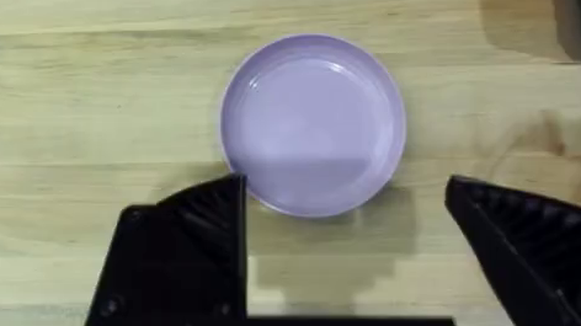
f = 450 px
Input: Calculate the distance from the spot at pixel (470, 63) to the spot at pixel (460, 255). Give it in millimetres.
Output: 188mm
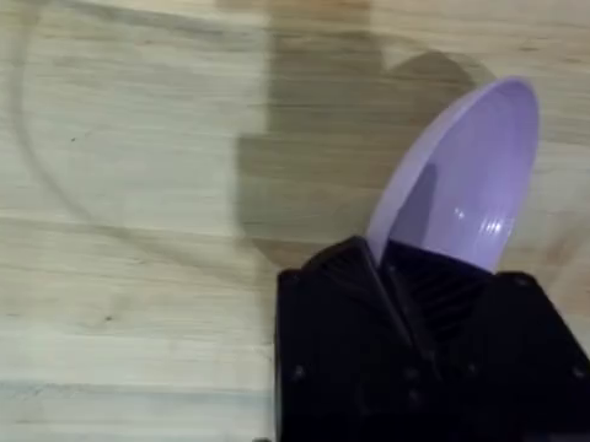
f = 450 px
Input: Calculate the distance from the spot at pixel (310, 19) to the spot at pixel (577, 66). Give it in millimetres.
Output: 177mm
